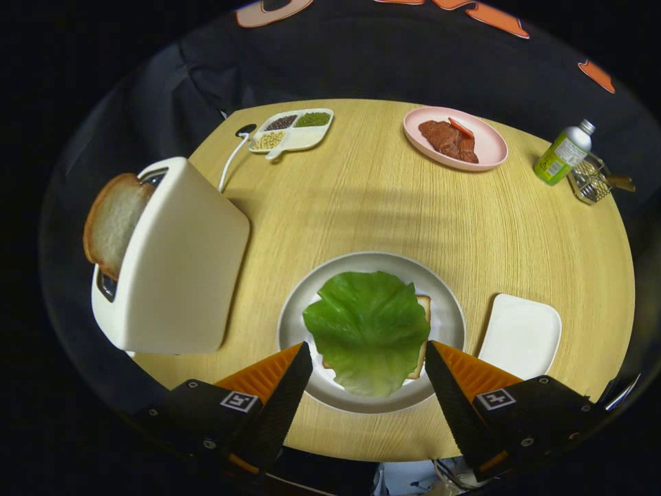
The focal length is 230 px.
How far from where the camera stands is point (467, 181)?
302 mm

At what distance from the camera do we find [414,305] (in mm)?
210

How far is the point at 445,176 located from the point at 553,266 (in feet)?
0.804

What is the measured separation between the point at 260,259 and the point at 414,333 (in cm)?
21.8

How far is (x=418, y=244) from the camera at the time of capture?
27.1 cm

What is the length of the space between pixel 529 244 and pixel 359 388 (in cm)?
32.0

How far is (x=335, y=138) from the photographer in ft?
1.266

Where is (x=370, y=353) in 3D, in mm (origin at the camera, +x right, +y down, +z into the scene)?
(34, 114, 189)

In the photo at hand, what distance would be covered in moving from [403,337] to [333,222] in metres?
0.188

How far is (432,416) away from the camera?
175mm

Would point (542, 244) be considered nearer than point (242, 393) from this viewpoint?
No

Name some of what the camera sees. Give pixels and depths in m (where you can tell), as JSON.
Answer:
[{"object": "small square black-and-white marker", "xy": [238, 401], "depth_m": 0.067}, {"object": "cream toaster", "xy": [180, 269], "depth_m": 0.181}, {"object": "round grey plate", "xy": [447, 303], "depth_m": 0.217}, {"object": "green lettuce leaf", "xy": [368, 329], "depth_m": 0.202}, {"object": "toast slice", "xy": [113, 222]}]

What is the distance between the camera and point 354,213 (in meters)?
0.304

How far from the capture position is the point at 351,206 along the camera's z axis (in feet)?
1.018

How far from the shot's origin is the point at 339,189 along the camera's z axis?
12.86 inches

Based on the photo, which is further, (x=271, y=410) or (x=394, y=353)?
(x=394, y=353)

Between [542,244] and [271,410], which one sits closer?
[271,410]

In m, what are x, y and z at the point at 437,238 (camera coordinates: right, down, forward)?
(0.138, -0.015, 0.270)
